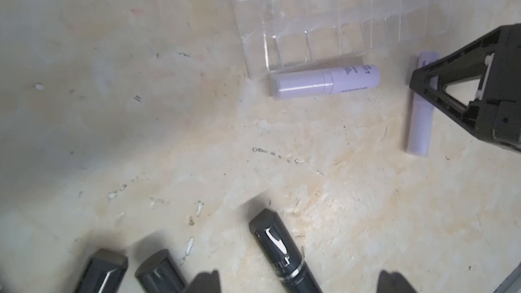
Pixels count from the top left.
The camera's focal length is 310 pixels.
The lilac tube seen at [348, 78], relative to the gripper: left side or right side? right
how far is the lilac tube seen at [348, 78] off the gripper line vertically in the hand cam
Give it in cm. up 1 centimeter
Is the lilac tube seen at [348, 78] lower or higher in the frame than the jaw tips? higher
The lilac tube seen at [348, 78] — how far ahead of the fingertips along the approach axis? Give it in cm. 13 centimeters
